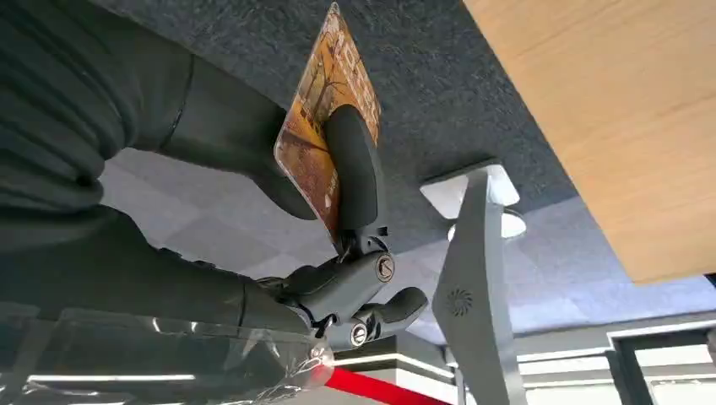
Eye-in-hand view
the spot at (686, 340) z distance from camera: 290.3 centimeters
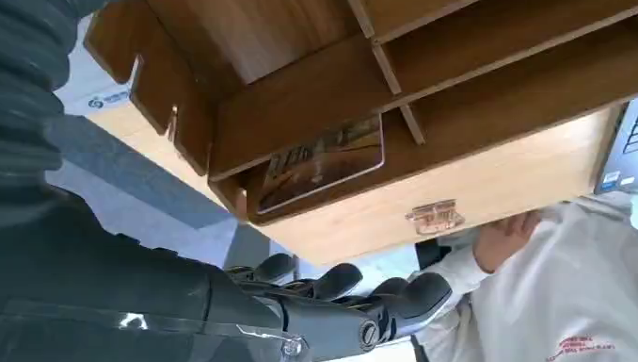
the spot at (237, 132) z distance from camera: 21.9 centimeters
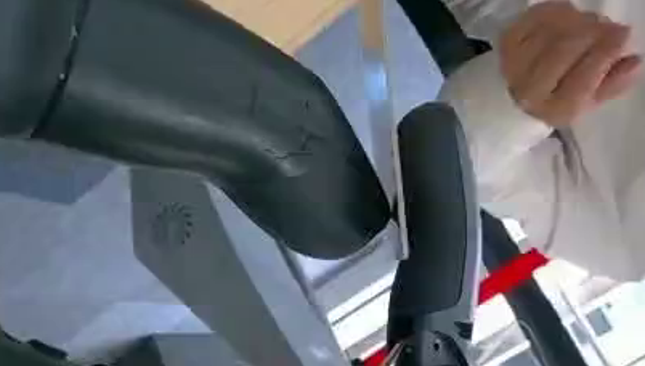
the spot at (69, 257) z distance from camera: 246.2 centimeters
